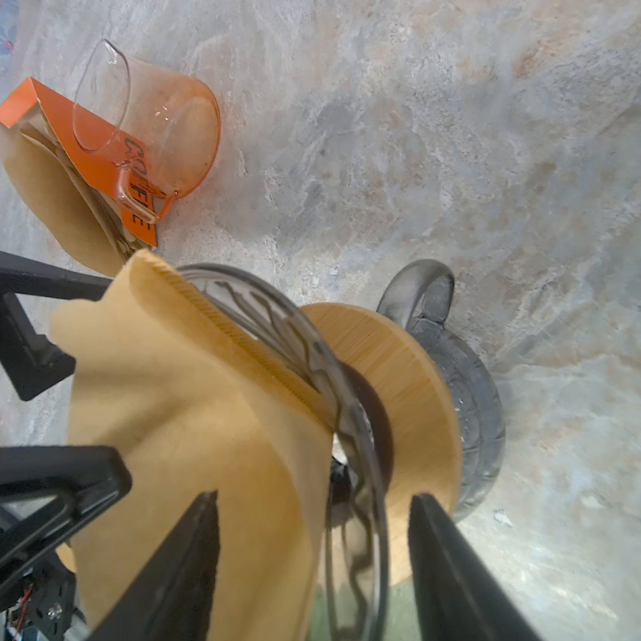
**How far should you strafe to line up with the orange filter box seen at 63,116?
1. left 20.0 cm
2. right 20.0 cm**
1. left 20.0 cm

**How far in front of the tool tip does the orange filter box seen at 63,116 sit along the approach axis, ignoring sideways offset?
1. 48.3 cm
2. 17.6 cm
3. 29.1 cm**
3. 29.1 cm

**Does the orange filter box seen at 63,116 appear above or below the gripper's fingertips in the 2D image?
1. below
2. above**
2. above

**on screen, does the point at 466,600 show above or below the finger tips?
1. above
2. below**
2. below

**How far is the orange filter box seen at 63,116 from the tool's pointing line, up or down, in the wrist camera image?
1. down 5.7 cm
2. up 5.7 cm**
2. up 5.7 cm

